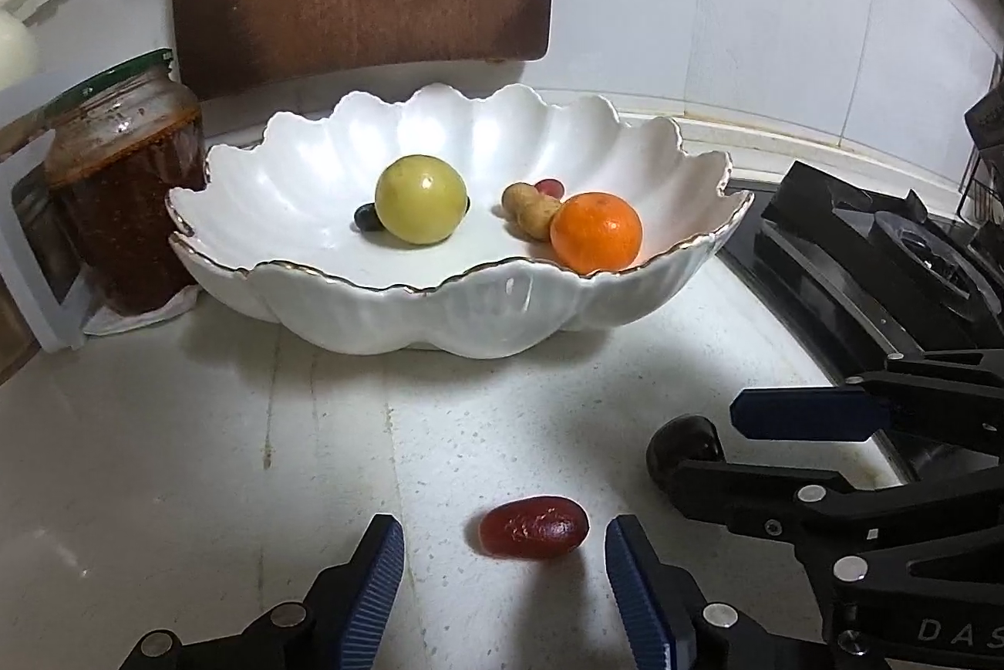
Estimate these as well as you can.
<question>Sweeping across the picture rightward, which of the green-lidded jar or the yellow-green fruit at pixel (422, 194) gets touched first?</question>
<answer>The green-lidded jar</answer>
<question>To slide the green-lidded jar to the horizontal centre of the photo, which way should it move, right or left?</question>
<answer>Right</answer>
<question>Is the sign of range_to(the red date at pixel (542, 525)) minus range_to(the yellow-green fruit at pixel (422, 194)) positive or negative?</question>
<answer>Negative</answer>
